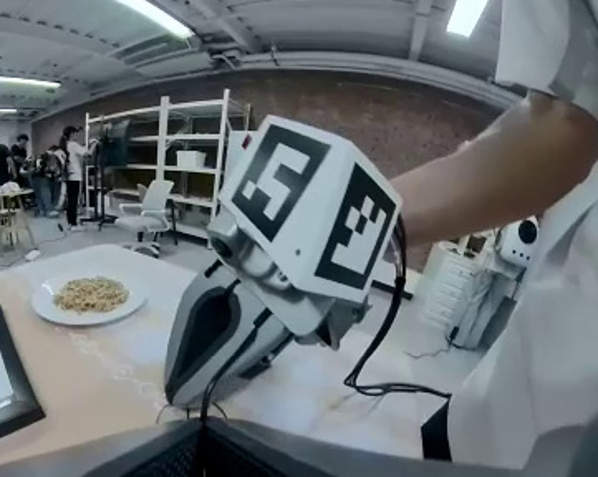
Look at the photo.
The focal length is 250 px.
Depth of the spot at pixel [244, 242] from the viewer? 154 mm
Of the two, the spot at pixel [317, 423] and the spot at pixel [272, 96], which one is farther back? the spot at pixel [272, 96]
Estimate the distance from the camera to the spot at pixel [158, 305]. 274 mm
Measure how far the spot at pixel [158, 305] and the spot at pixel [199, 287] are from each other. 147 mm
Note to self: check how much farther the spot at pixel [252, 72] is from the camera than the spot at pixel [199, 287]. 3337 mm
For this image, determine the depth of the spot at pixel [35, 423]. 73 mm
